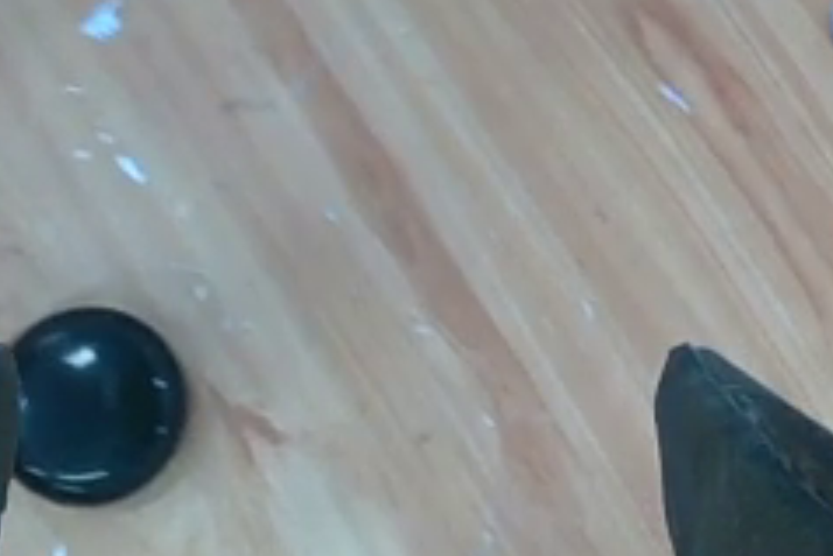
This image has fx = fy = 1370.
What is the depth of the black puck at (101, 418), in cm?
33.5
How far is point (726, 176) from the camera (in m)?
0.382
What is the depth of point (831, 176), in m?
0.386
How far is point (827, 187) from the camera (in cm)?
38.5
